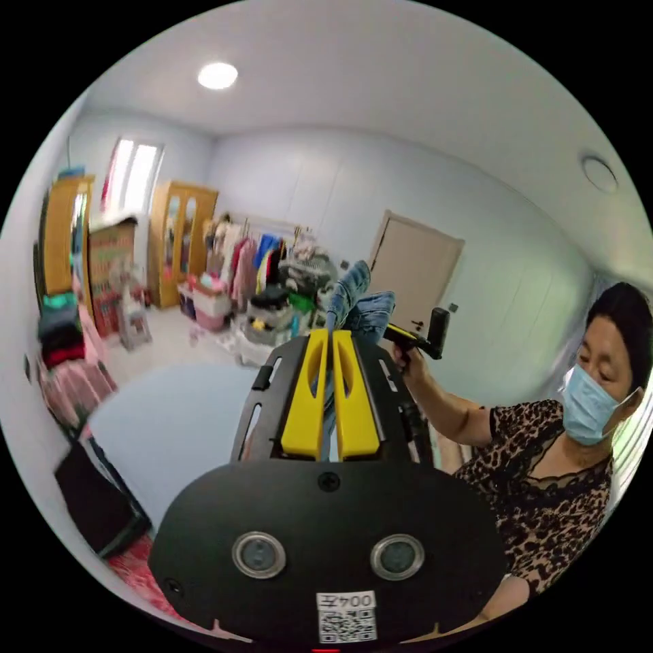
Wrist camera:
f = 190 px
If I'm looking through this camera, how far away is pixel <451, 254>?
I'd estimate 2.137 m.
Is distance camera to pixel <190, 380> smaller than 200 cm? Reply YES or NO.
YES.
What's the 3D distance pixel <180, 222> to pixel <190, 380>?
Best guess: 3.096 m.
